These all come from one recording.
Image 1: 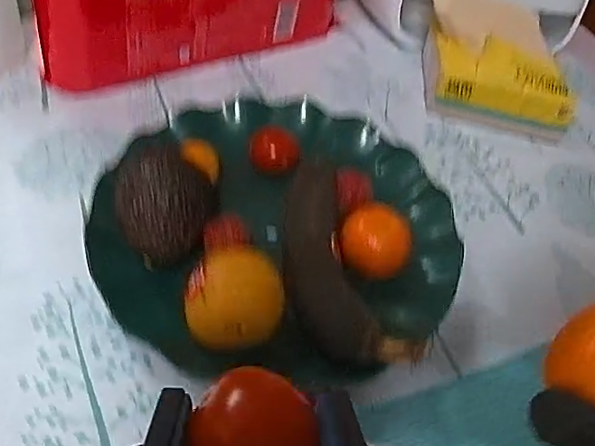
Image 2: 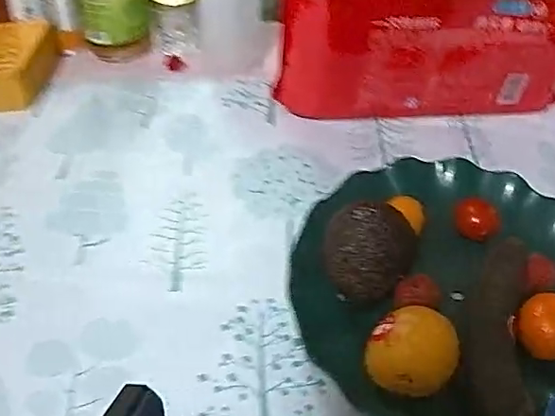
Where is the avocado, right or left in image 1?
Left
